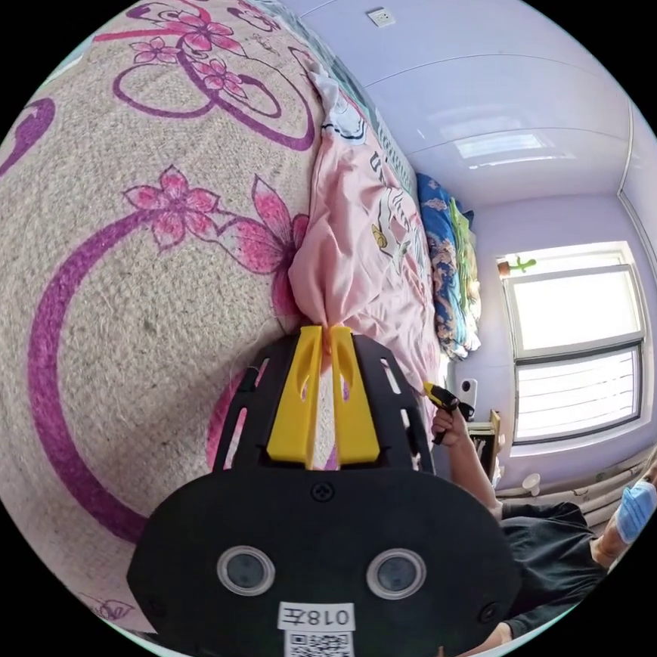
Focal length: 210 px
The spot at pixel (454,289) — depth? 0.887 m.
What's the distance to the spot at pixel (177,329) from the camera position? 0.086 m.
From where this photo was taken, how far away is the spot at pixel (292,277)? 0.159 m.
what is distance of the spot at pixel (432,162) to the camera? 1.060 m.
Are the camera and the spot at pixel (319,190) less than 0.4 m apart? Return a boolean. True
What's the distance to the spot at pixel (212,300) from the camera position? 0.105 m.
